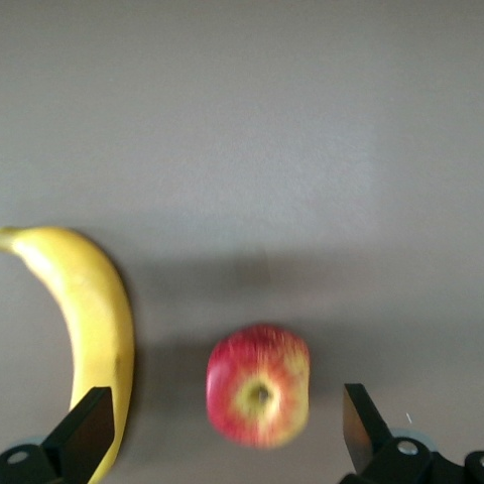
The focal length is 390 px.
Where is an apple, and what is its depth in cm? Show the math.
Position in the image: (257, 367)
Edges: (255, 447), (259, 324)
Apparent size = √((259 - 255)² + (447 - 324)²) = 123 px
Actual size ≈ 7.9 cm
Depth = focal length × actual size / apparent size = 390 × 7.9 / 123 = 25.0 cm
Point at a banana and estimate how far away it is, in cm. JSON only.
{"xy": [72, 266], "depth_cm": 26.4}
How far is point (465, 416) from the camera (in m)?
0.28
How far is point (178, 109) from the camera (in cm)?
27.1
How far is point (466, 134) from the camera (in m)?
0.27
